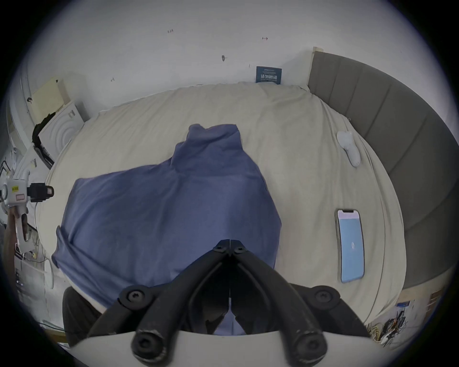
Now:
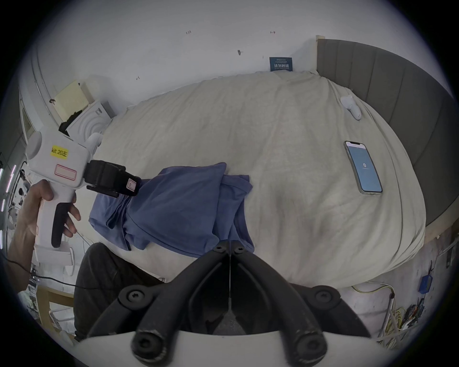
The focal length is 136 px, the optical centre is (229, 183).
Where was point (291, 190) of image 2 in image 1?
hidden
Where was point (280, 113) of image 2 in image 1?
[260, 159]
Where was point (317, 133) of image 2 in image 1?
[304, 199]
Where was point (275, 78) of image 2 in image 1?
[259, 95]
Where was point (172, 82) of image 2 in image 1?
[147, 87]
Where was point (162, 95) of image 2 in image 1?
[133, 103]
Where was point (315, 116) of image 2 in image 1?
[305, 167]
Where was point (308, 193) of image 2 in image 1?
hidden
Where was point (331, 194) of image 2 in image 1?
hidden
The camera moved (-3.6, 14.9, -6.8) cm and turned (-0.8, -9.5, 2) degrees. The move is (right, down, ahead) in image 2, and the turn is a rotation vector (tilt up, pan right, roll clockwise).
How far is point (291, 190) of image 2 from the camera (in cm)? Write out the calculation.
In image 1: hidden, so can't triangulate
Estimated depth ≈ 22.4 cm
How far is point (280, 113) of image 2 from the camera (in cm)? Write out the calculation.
In image 1: (260, 159)
Lens distortion: too large to triangulate
Estimated depth ≈ 35.2 cm
